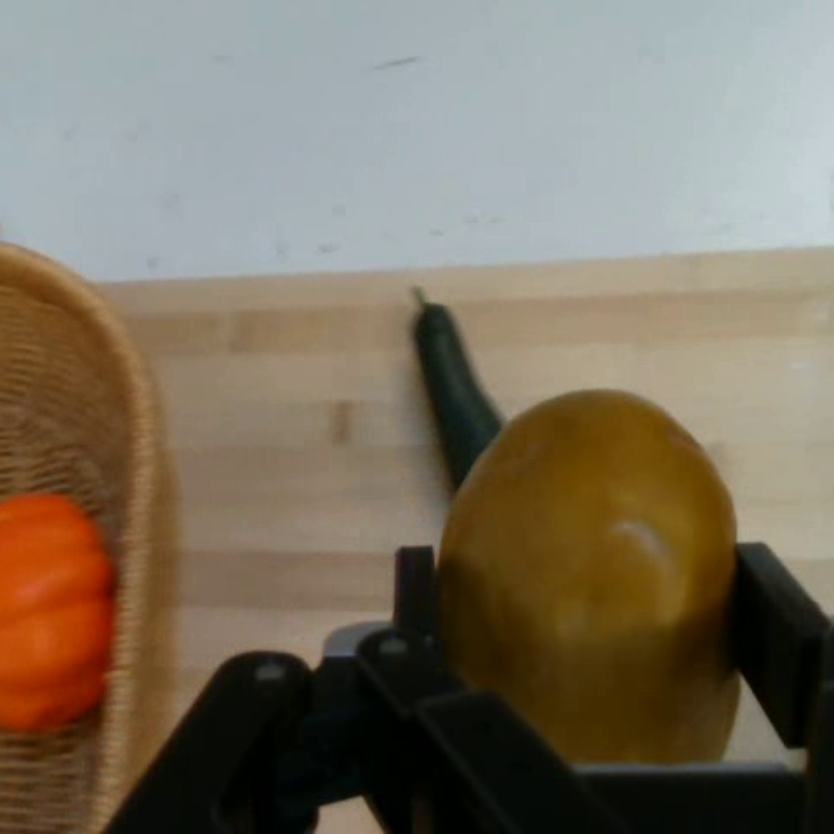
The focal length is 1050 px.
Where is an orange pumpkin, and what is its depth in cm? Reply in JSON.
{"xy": [26, 569], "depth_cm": 35.1}
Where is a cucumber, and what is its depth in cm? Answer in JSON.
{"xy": [466, 421], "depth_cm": 40.6}
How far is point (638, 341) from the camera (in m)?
0.44
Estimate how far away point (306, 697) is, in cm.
13.3
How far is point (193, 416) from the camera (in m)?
0.47
